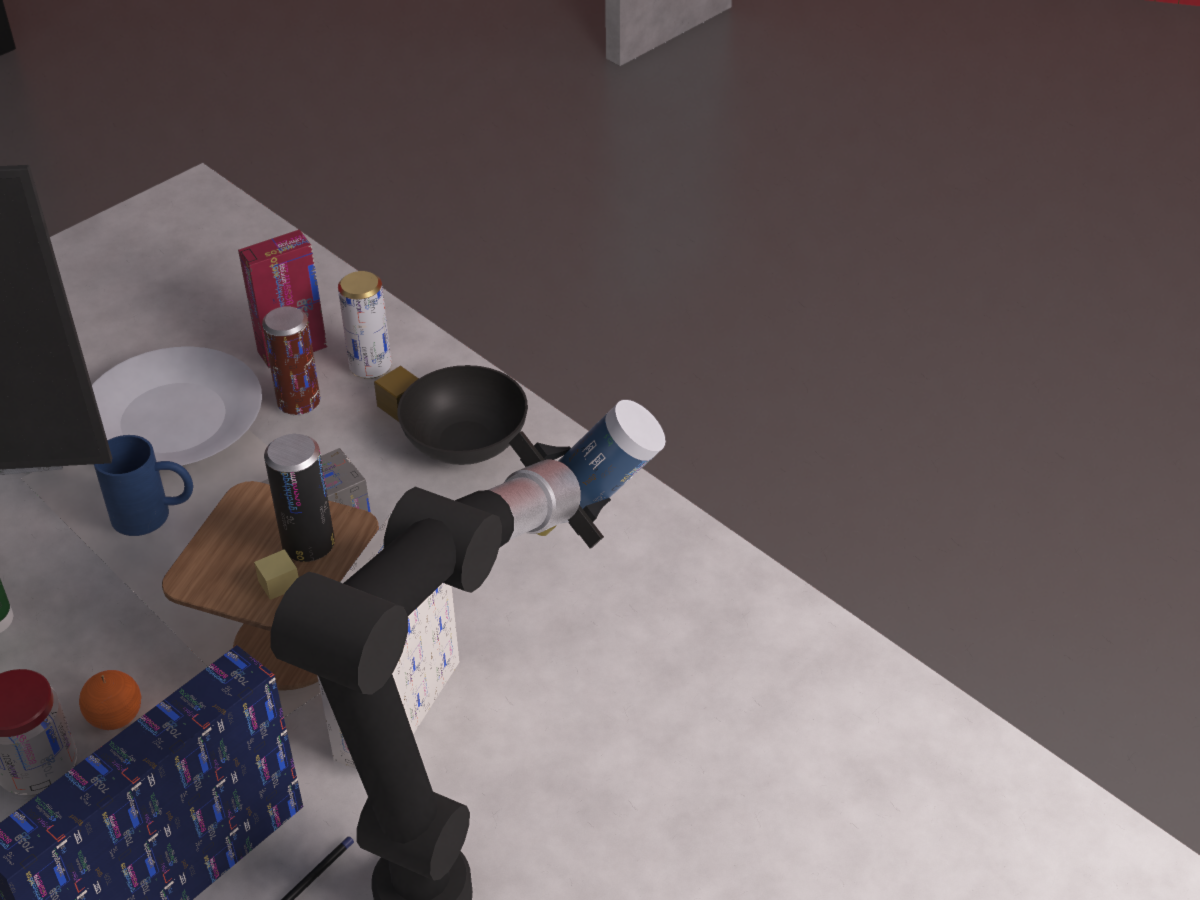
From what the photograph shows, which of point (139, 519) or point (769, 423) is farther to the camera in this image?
point (769, 423)

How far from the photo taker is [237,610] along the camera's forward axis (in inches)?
66.55

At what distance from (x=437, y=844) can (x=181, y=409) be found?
814 millimetres

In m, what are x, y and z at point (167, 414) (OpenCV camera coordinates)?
(-0.526, -0.043, 2.109)

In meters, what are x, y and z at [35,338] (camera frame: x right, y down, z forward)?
(-0.567, -0.112, 1.741)

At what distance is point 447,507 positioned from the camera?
4.775ft

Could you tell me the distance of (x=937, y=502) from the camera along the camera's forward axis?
297.2 centimetres

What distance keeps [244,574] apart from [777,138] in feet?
7.65

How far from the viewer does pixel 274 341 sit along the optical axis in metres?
2.03

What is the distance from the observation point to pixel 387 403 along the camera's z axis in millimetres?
2097

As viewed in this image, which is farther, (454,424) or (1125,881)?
(454,424)

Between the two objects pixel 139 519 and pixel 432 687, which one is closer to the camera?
pixel 432 687

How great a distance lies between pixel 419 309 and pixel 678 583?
1580 mm

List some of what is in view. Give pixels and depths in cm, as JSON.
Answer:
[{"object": "plate", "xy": [180, 401], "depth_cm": 212.6}, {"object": "mug", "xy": [137, 486], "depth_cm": 191.9}]

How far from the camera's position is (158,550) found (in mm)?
1950

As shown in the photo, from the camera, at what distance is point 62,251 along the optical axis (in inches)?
92.81

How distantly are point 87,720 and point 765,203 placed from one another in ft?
7.21

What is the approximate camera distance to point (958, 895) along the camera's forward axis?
5.316 feet
